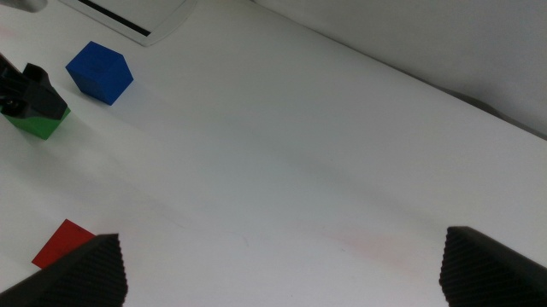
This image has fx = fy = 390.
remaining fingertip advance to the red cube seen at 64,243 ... 0.24 metres
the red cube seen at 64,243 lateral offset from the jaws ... 0.22 metres to the left
